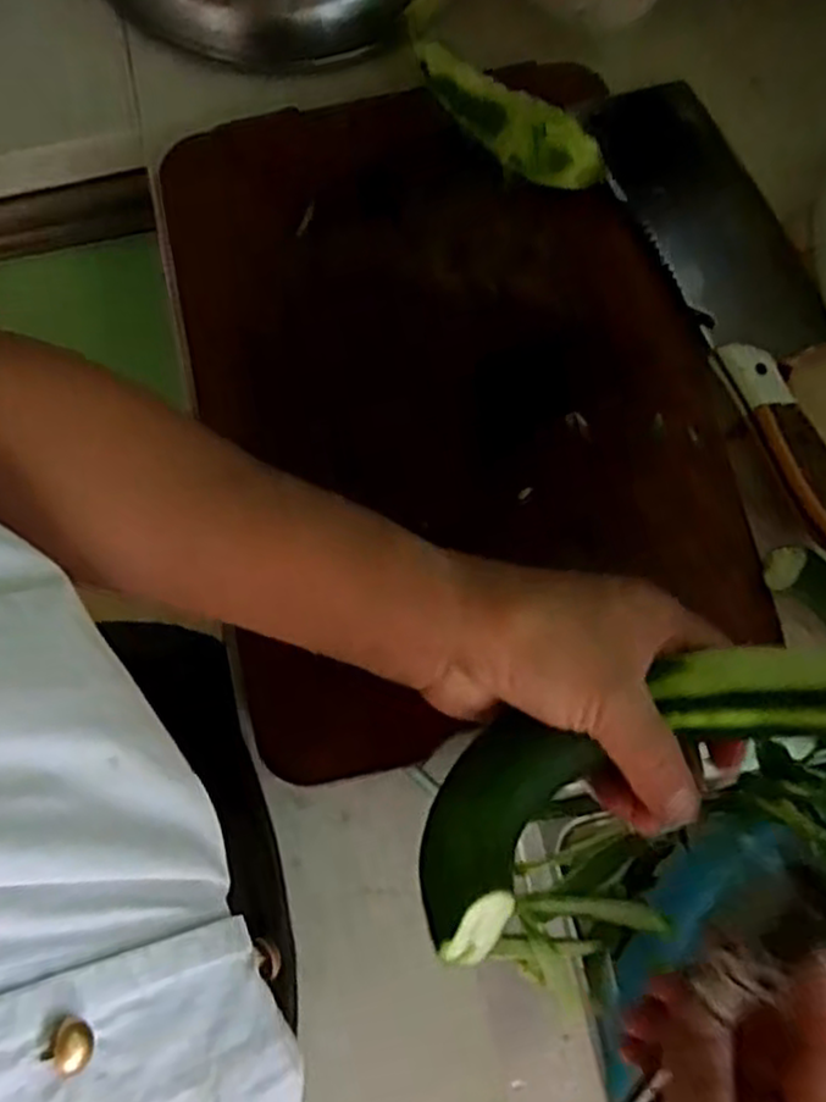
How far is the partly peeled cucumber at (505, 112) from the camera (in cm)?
49.7
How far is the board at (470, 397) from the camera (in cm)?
48.7
